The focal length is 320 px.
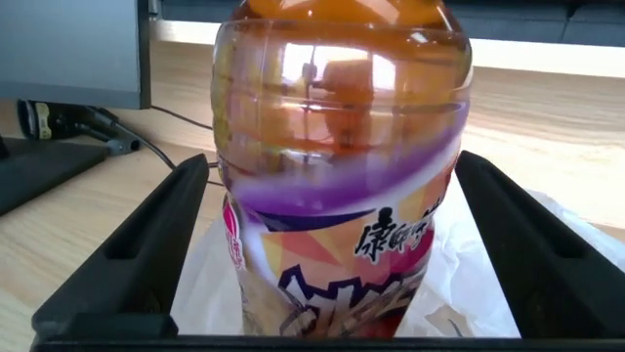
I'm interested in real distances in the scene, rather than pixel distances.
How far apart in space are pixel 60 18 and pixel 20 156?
0.757ft

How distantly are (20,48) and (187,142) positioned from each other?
21.5cm

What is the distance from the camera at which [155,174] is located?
0.414 m

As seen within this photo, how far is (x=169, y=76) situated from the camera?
17.92 inches

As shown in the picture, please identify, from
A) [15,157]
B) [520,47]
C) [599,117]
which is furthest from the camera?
[15,157]

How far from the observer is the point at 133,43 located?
28.3 centimetres

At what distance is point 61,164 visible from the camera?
40.1 centimetres

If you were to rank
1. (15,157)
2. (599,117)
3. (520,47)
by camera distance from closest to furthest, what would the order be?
(520,47) < (599,117) < (15,157)

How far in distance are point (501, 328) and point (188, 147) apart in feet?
1.436

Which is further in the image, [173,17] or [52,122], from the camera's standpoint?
[52,122]

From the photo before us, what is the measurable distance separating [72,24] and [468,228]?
1.217 ft

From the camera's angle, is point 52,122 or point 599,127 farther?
point 52,122

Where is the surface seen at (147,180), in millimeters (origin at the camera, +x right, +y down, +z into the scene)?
(-203, 6, 401)

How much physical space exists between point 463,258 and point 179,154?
395 millimetres

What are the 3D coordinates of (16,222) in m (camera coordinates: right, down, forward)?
(-0.288, 0.046, 0.314)

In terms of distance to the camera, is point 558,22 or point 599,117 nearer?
point 558,22

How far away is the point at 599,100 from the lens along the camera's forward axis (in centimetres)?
31.8

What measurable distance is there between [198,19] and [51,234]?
25.5 centimetres

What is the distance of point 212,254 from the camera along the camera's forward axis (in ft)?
0.931

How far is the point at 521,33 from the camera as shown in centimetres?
25.1

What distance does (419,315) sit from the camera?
0.220 m

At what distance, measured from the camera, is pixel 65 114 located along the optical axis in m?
0.479

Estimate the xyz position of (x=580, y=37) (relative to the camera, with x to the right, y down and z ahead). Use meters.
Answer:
(0.203, -0.104, 0.239)
